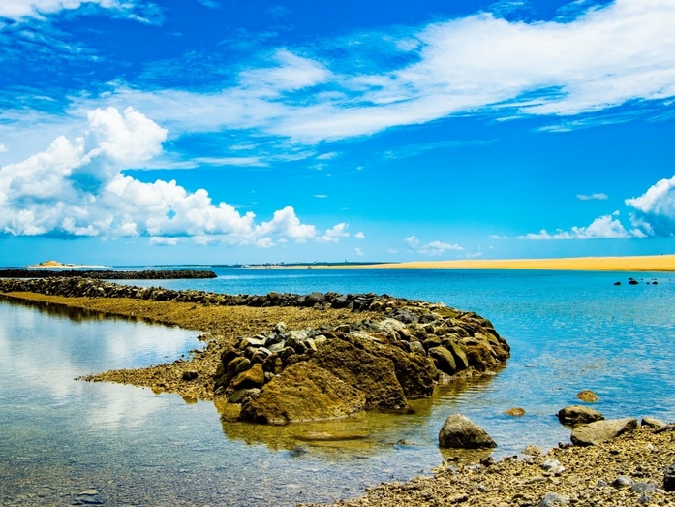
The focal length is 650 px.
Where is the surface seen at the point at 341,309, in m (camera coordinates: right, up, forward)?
(0.17, -3.11, 36.23)

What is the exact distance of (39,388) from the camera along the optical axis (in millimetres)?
16216

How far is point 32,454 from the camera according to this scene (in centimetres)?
1054

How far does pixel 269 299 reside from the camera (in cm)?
3977

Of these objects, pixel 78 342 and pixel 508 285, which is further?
pixel 508 285

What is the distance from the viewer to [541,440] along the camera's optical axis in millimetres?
12105

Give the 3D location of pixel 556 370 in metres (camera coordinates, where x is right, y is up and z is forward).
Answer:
(6.42, -3.46, 19.99)

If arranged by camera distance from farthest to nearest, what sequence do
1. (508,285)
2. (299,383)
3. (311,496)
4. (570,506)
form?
(508,285), (299,383), (311,496), (570,506)

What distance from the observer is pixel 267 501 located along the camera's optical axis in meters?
8.73

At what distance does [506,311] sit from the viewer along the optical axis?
42280 mm

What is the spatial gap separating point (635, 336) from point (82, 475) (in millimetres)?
24538

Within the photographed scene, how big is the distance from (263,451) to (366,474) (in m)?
2.10

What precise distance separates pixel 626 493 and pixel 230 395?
935 cm

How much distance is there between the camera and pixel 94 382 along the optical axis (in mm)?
17189

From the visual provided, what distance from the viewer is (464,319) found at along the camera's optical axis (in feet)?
84.4

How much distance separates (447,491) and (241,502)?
2729 mm

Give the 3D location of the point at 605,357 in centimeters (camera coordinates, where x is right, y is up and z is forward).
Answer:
(883, -343, 2255)

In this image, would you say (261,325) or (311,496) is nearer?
(311,496)

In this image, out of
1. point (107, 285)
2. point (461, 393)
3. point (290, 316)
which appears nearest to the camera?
point (461, 393)

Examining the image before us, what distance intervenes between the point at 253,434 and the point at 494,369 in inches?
405

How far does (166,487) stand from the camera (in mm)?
9211

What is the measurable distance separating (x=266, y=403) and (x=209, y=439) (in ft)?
5.95
